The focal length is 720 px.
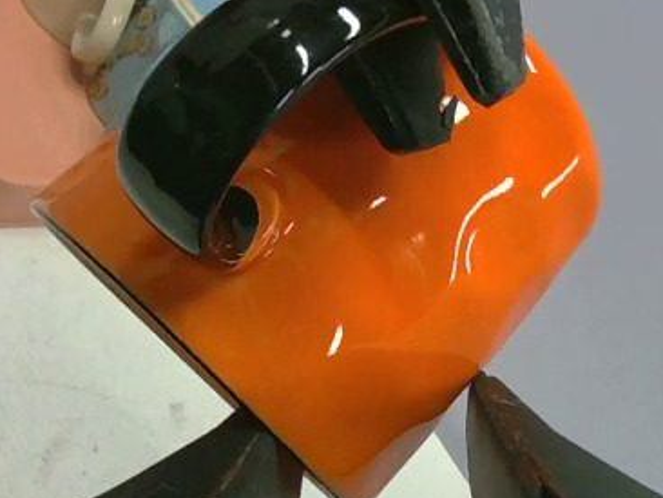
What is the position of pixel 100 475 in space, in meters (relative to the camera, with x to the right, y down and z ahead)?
(-0.128, 0.127, 0.401)

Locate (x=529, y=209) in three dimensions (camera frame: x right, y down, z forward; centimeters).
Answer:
(3.5, -0.7, 12.3)

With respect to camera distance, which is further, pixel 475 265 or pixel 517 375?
pixel 517 375

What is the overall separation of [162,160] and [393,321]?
46 mm

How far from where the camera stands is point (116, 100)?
54.4cm

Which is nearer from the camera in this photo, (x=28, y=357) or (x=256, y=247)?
(x=256, y=247)

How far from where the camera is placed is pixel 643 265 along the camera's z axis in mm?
572

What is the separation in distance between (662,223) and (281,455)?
52.6 cm

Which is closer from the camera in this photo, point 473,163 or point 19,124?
point 473,163

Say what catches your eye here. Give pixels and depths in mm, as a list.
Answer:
- glossy black handle (214, 95): 88 mm

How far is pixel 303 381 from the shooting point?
4.45 inches

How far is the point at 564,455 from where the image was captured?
9.3 cm

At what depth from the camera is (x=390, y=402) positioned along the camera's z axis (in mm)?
117

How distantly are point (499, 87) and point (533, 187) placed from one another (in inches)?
1.42

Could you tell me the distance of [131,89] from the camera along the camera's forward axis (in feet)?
1.749

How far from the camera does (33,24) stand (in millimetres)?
577

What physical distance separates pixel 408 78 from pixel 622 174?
52.5 cm

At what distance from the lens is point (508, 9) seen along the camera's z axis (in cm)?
9.2
